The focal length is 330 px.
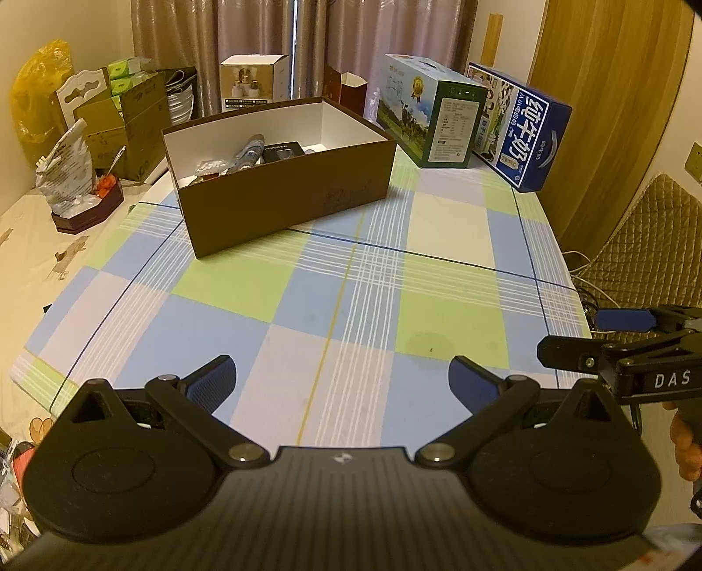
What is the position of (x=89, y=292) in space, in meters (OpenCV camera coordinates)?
(-0.371, 0.021, 0.375)

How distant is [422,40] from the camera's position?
122.8 centimetres

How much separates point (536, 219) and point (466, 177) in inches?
7.23

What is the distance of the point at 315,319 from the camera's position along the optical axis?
0.39 m

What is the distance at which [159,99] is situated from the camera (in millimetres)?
1142

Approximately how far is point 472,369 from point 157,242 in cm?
49.5

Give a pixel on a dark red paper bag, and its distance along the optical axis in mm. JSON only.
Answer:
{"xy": [347, 90], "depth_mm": 628}

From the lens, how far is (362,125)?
1.806 feet

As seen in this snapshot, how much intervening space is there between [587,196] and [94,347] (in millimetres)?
1214

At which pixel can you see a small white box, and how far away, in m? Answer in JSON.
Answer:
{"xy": [252, 84], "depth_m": 0.633}

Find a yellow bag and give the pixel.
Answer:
[35, 106]

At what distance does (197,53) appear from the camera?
1303 millimetres

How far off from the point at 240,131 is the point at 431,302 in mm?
478

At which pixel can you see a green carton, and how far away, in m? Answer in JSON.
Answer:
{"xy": [432, 121], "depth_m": 0.587}

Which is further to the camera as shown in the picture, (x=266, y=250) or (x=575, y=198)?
(x=575, y=198)

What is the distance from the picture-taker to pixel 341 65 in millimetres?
1348

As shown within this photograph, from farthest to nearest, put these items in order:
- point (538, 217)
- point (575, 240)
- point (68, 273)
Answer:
point (575, 240) → point (68, 273) → point (538, 217)

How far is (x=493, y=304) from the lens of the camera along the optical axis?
42.9 cm

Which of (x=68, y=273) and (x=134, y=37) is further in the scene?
(x=134, y=37)

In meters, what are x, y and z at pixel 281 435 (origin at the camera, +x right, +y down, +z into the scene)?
(-0.059, 0.152, 0.289)

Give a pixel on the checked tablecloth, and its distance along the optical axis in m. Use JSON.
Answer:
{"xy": [351, 281], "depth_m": 0.439}

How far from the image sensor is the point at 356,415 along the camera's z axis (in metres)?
0.31

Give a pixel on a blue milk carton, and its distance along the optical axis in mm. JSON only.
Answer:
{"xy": [522, 128], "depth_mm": 580}
